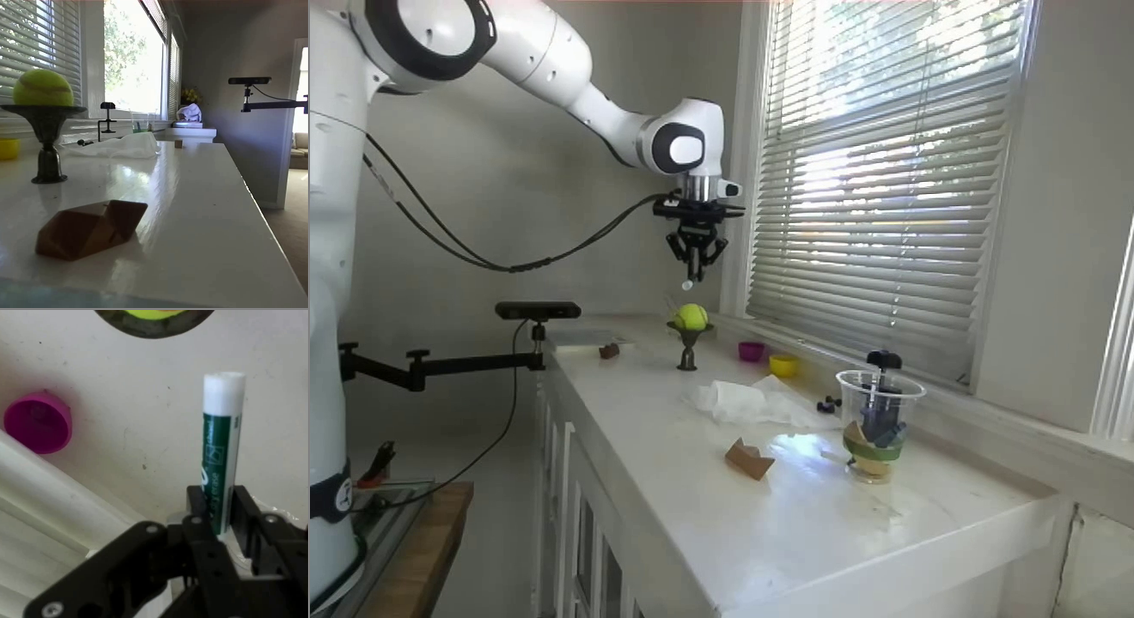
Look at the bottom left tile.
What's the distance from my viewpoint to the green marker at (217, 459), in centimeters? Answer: 14.7 centimeters, roughly.
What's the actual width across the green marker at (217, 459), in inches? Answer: My estimate is 0.6 inches.
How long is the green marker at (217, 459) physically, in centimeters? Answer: It's about 8.1 centimeters long.
